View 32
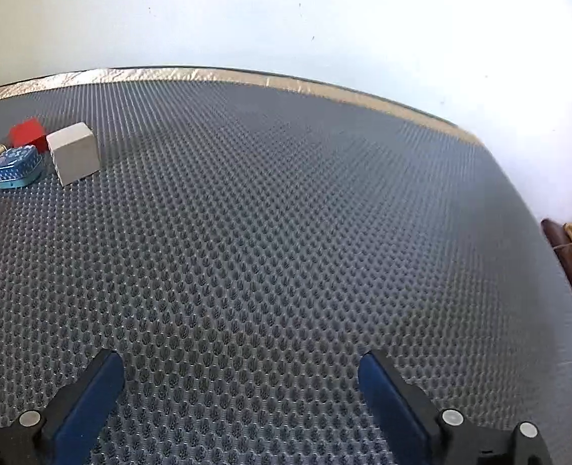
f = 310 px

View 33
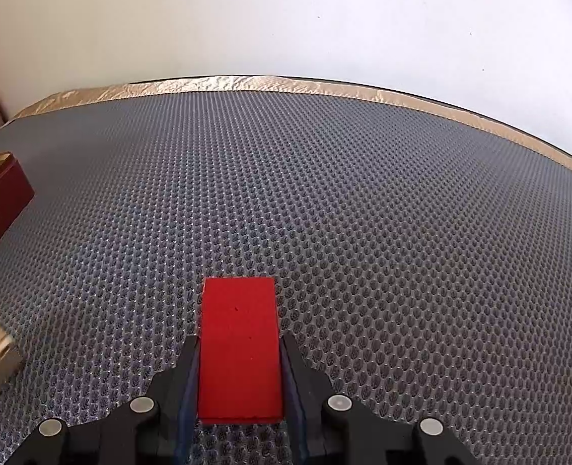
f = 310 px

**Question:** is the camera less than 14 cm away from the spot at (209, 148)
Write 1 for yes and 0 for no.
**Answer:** 0

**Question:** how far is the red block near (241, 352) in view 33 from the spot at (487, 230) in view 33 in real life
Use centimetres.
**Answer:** 18.6

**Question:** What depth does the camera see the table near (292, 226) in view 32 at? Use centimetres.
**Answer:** 19.2

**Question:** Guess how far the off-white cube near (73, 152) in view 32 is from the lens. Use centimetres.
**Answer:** 18.3

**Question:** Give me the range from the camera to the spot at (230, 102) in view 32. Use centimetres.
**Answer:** 30.8

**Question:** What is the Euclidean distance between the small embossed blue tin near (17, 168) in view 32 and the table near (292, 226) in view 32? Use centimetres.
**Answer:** 21.3

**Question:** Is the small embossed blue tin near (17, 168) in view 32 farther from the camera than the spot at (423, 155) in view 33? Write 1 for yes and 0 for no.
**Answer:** 0

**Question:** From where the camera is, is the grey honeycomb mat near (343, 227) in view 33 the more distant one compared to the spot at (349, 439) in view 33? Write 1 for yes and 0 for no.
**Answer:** 1

